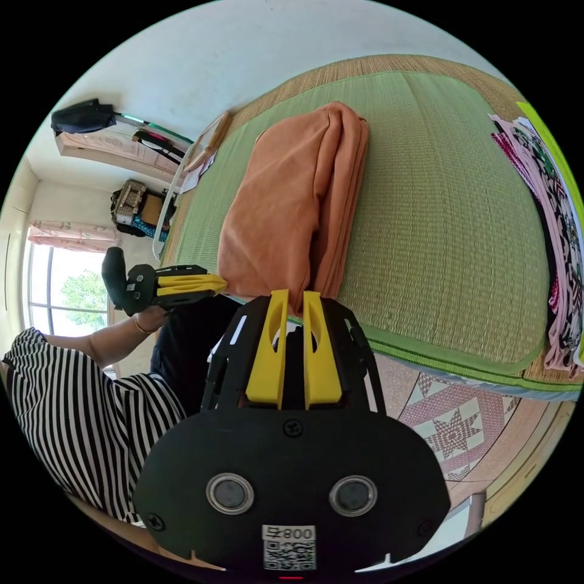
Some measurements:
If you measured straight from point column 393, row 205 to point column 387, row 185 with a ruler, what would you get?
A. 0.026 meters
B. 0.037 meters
B
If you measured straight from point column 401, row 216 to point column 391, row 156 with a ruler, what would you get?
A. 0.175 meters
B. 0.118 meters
B
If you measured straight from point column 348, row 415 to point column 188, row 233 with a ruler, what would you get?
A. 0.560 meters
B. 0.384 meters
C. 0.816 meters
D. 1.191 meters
C
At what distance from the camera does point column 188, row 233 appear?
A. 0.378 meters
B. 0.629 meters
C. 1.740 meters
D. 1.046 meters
B
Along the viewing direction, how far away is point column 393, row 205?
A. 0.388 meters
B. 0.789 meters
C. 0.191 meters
C
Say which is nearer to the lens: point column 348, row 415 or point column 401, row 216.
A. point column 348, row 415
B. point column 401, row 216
A
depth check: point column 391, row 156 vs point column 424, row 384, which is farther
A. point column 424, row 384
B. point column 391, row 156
A
